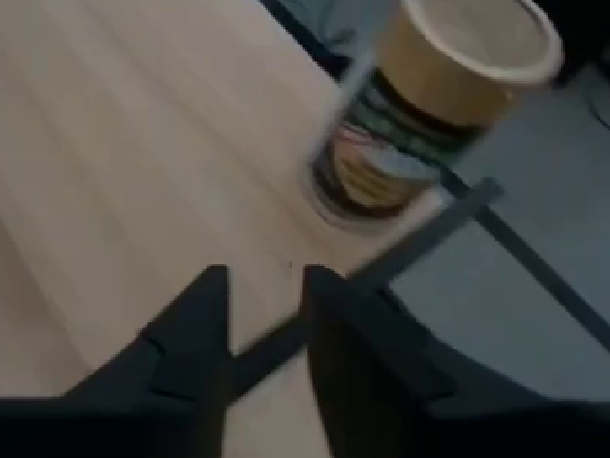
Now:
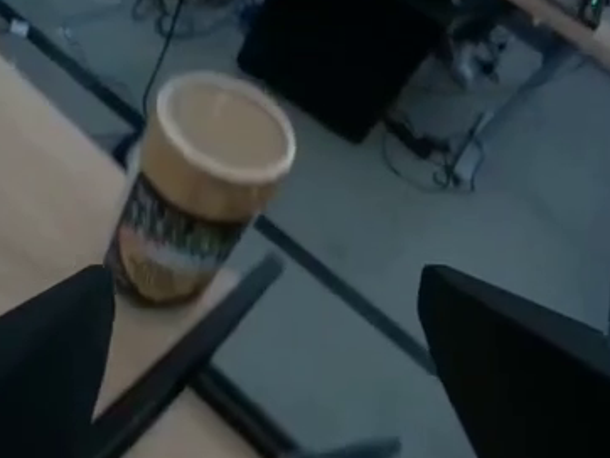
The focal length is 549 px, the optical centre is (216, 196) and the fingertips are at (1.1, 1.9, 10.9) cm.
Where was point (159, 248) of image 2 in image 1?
[379, 150]
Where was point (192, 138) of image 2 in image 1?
[441, 29]
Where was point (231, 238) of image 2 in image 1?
[459, 148]
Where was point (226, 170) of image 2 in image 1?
[476, 65]
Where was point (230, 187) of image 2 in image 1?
[477, 85]
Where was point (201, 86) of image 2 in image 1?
out of view
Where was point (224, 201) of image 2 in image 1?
[466, 102]
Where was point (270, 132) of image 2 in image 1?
[529, 28]
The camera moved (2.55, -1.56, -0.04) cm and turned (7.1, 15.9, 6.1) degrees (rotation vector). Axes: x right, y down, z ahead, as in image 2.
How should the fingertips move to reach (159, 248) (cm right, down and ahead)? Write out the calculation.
Same point in image 1: (379, 150)
Lens distortion: small
Without the rotation = (379, 150) rotated by (-7.1, -15.9, -6.1) degrees = (220, 211)
Parallax in x = 220 − 159 = 61 px
Pixels from centre = 220 − 216 = 4 px
Depth = (focal length × move right − pixels from centre × move ahead) / parallax = (549 × 2.55 − 4 × (-0.04)) / 61 = (1399.95 − (-0.16)) / 61 = 1400.11 / 61 = 23.0 cm
Right of the camera = (x − centre x) × depth / focal length = (159 − 216) × 23.0 / 549 = -2.4 cm
Down from the camera = (y − centre y) × depth / focal length = (248 − 196) × 23.0 / 549 = 2.2 cm
Offset = (right, down, depth) − fingertips = (-2.4, 2.2, 23.0) − (1.1, 1.9, 10.9) = (-3.5, 0.3, 12.1) cm
If I closed now, would that point be between the fingertips? no
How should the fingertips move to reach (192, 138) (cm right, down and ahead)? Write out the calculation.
Same point in image 1: (441, 29)
Lens distortion: small
Without the rotation = (441, 29) rotated by (-7.1, -15.9, -6.1) degrees = (260, 96)
Parallax in x = 260 − 192 = 68 px
Pixels from centre = 260 − 216 = 44 px
Depth = (focal length × move right − pixels from centre × move ahead) / parallax = (549 × 2.55 − 44 × (-0.04)) / 68 = (1399.95 − (-1.76)) / 68 = 1401.71 / 68 = 20.6 cm
Right of the camera = (x − centre x) × depth / focal length = (192 − 216) × 20.6 / 549 = -0.9 cm
Down from the camera = (y − centre y) × depth / focal length = (138 − 196) × 20.6 / 549 = -2.2 cm
Offset = (right, down, depth) − fingertips = (-0.9, -2.2, 20.6) − (1.1, 1.9, 10.9) = (-2.0, -4.1, 9.7) cm
If I closed now, would that point be between the fingertips? no
